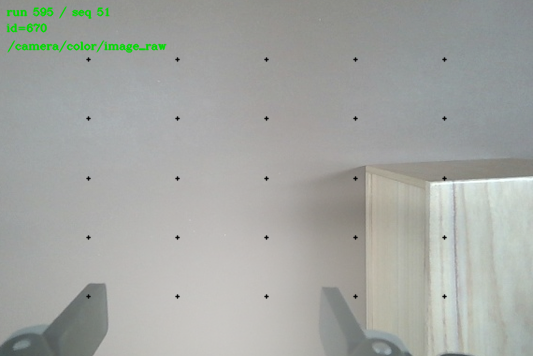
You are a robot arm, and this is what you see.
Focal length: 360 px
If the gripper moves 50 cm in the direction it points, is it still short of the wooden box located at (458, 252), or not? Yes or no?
no
